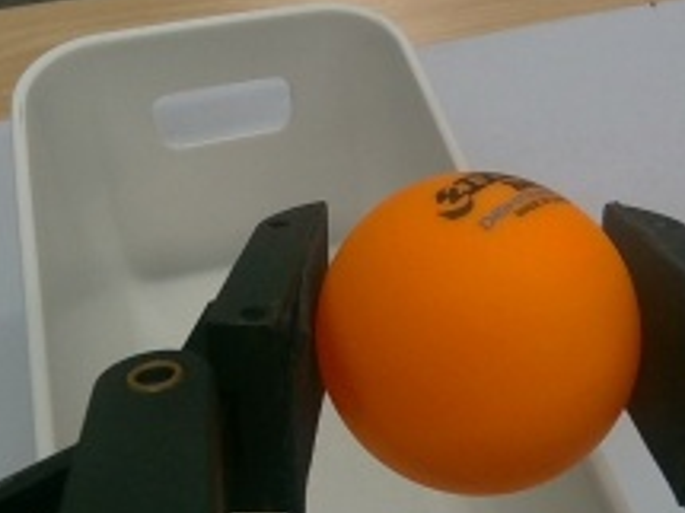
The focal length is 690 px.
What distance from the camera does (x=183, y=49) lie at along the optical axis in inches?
7.48

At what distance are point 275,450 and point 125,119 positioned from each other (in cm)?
14.8

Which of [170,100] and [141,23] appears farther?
[141,23]

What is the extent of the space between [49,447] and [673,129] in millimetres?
282

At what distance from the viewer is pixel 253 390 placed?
77mm

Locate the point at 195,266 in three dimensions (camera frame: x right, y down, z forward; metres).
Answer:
(-0.052, 0.003, 0.252)

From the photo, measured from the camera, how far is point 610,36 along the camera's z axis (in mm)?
334

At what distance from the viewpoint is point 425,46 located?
1.183 feet

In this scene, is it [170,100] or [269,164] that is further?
[170,100]

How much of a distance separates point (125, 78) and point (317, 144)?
6.2 cm

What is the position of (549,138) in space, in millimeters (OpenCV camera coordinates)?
(91, -52, 297)

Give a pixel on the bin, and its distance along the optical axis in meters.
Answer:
(87, 170), 0.205 meters

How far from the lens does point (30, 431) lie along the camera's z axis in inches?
8.98

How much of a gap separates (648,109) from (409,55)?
176 millimetres

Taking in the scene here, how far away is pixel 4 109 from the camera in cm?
33.4

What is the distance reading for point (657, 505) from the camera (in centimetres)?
21.2

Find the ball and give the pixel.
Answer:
[479,332]

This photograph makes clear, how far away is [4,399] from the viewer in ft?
0.767

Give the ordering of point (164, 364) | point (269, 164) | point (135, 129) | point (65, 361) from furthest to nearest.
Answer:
1. point (269, 164)
2. point (135, 129)
3. point (65, 361)
4. point (164, 364)
